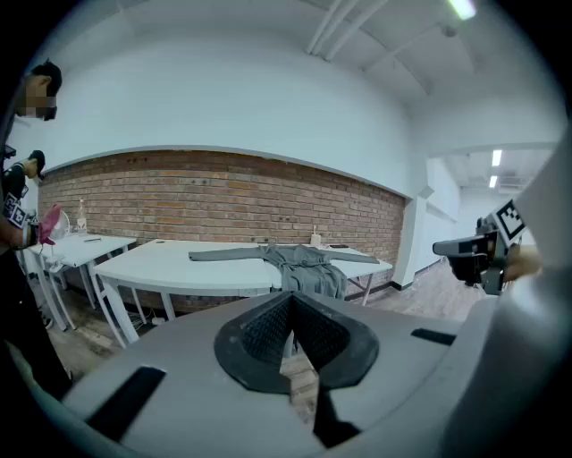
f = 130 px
camera range to the surface at (203, 258): 59 cm
camera range to the robe @ (299, 262): 66 cm
camera range to the surface at (376, 301): 147 cm
camera range to the surface at (184, 253): 63 cm
